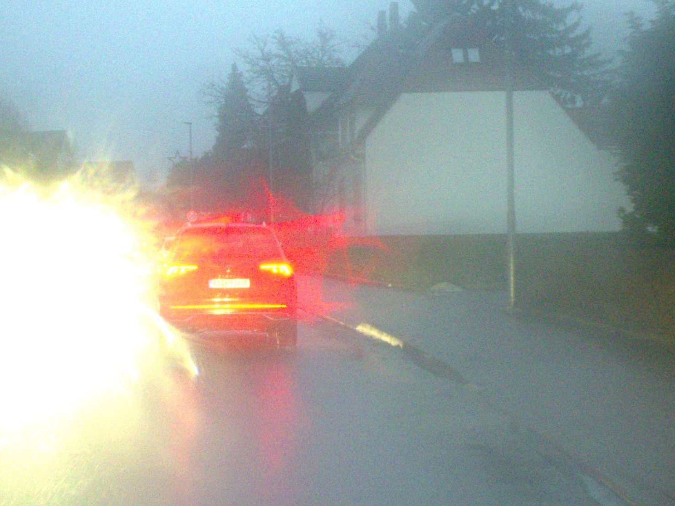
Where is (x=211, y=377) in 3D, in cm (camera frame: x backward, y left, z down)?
(-1913, 155, 152)

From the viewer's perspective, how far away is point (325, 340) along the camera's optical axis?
1919cm

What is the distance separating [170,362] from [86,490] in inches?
385

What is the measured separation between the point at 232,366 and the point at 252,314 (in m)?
0.68

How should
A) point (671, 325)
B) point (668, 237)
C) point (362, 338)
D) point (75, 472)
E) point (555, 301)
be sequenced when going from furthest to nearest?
point (555, 301)
point (668, 237)
point (362, 338)
point (671, 325)
point (75, 472)

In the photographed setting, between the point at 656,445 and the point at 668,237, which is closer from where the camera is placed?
the point at 656,445

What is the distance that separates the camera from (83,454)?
36.0ft

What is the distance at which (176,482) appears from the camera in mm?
9600

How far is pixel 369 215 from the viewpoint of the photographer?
204 feet

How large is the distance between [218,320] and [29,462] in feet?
28.7

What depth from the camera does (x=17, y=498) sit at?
9189mm

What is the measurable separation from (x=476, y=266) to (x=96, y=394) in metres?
20.0

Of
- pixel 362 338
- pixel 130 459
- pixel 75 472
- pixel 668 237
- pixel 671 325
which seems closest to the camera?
pixel 75 472

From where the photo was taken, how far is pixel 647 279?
740 inches

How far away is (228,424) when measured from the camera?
62.8 ft

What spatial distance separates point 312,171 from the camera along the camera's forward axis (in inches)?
2431

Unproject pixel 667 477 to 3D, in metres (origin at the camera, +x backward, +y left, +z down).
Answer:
(-9.40, -2.00, 1.35)

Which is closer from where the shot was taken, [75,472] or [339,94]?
[75,472]

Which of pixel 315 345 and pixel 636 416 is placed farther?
pixel 315 345

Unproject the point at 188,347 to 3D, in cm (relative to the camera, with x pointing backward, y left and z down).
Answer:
(-1914, 184, 115)

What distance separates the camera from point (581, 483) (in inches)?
371

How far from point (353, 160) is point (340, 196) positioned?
478cm

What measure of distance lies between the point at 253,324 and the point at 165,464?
8667mm
